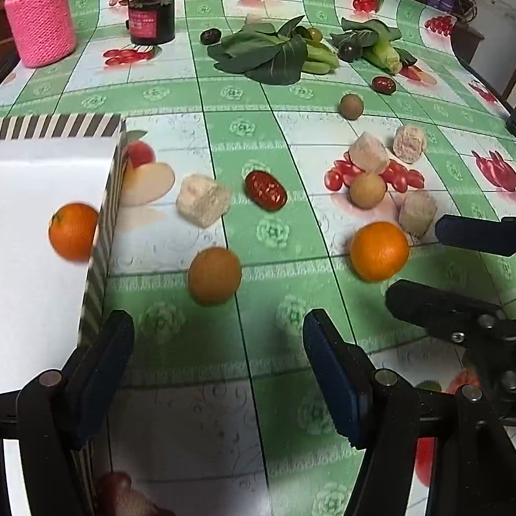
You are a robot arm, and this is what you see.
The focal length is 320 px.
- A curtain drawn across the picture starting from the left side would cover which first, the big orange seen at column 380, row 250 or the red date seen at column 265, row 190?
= the red date
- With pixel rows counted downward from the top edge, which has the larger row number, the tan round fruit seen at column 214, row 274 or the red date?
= the tan round fruit
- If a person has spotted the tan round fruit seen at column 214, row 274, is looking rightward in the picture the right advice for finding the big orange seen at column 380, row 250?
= yes
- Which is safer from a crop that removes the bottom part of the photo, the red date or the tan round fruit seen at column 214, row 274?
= the red date
